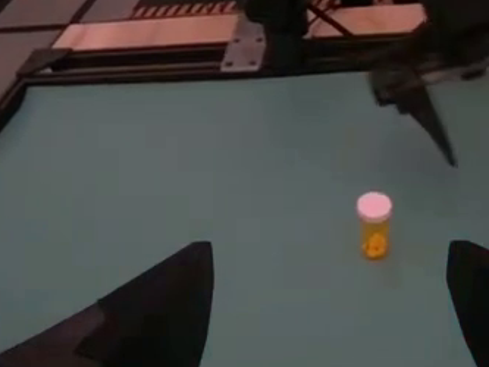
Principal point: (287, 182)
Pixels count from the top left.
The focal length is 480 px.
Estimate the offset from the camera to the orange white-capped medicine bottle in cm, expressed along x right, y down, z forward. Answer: [6.7, 1.9, 37.0]
